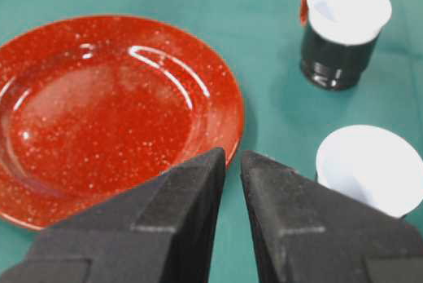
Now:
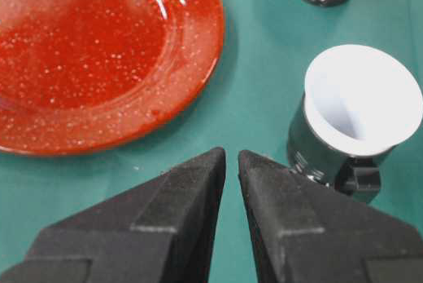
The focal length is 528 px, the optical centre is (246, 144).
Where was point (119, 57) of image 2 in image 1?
[150, 144]
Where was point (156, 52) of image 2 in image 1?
[183, 139]
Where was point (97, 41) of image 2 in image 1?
[130, 131]
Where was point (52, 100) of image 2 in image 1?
[91, 186]
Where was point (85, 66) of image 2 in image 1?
[120, 154]
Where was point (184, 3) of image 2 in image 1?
[207, 94]
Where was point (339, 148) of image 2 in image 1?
hidden
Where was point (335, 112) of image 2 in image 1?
[348, 187]
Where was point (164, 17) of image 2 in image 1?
[190, 107]
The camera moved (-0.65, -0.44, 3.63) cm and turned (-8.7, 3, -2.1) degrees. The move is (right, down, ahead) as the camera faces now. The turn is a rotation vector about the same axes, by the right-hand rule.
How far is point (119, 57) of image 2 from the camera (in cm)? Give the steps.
Same point in image 1: (150, 144)
Lens distortion: small
With the camera's turn undone = (150, 144) rotated by (8.7, -3, 2.1) degrees = (121, 59)
Parallax in x = 121 − 119 = 2 px, too small to triangulate
Depth ≈ 42.7 cm
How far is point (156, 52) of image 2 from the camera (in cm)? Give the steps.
Same point in image 1: (183, 139)
Lens distortion: small
With the camera's turn undone = (183, 139) rotated by (8.7, -3, 2.1) degrees = (155, 55)
Parallax in y = 55 − 52 = 3 px, too small to triangulate
Depth ≈ 43.6 cm
